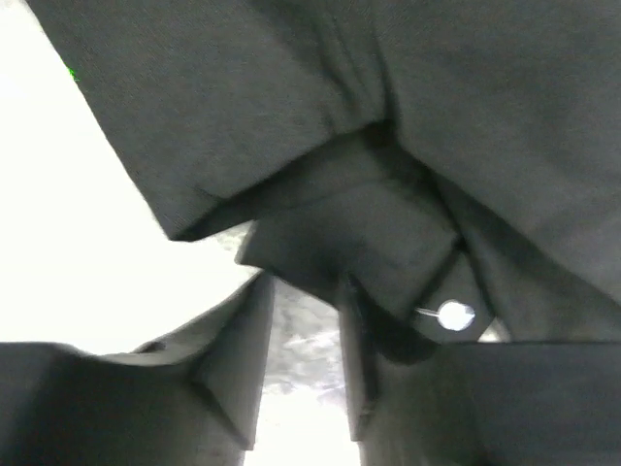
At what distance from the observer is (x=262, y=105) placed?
9.6 centimetres

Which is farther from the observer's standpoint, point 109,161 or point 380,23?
point 109,161

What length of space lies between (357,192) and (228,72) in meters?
0.060

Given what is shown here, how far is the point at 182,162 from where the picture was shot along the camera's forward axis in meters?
0.096

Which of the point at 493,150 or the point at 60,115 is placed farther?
the point at 60,115

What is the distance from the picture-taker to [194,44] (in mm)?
95

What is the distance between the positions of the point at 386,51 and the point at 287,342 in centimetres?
11.6

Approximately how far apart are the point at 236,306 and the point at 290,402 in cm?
8.8

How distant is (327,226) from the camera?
0.453 ft

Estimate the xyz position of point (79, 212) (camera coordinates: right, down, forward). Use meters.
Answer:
(-0.084, -0.007, 0.132)

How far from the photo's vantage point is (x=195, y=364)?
0.061 m

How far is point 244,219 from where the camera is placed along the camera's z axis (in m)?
0.123

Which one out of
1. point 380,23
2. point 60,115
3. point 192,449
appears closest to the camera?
point 192,449

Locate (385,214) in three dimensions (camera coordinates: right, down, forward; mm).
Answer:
(24, -6, 138)

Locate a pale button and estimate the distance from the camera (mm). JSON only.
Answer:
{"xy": [454, 314], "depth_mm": 164}

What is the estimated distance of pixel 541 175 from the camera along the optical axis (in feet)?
0.331

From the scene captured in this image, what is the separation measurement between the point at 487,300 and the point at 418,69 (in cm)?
11.0

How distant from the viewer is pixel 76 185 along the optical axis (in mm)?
129
